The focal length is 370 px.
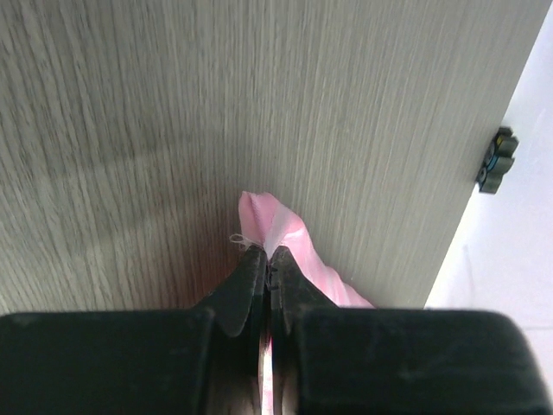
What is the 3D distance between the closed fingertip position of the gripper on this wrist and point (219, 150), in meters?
0.057

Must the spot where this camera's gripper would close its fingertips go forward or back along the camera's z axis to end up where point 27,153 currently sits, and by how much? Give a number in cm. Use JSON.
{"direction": "back", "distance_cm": 2.6}

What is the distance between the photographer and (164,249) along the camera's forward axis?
0.599 ft

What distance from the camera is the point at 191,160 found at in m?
0.168

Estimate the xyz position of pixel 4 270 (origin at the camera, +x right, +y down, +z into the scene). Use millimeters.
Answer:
(-101, 23, 136)

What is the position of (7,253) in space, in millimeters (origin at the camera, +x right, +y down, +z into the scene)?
(-99, 17, 134)

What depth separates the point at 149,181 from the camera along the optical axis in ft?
0.523

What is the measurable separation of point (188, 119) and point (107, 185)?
0.042 metres

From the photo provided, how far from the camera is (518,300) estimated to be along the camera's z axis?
0.508 m

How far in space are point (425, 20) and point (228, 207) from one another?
169mm

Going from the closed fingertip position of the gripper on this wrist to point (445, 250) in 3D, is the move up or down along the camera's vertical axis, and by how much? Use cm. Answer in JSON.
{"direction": "down", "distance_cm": 4.0}

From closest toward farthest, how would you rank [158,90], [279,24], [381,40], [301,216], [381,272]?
[158,90] < [279,24] < [381,40] < [301,216] < [381,272]

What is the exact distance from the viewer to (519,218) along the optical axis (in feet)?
1.526

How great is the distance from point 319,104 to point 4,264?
162 mm

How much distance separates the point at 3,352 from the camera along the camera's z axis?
0.032m

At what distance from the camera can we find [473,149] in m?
0.393

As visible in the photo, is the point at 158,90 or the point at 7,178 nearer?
the point at 7,178

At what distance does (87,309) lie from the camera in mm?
169

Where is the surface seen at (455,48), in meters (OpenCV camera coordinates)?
(0.131, -0.116, 0.272)

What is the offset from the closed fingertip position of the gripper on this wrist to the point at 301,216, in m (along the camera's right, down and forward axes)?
(0.020, -0.013, 0.096)

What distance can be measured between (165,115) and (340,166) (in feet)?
0.435

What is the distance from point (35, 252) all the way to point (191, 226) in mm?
68

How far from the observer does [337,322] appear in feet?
0.111

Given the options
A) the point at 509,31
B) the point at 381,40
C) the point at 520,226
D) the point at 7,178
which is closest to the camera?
the point at 7,178

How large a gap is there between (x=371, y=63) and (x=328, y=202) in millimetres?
93

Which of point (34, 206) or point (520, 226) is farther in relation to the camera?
point (520, 226)

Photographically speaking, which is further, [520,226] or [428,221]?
[520,226]
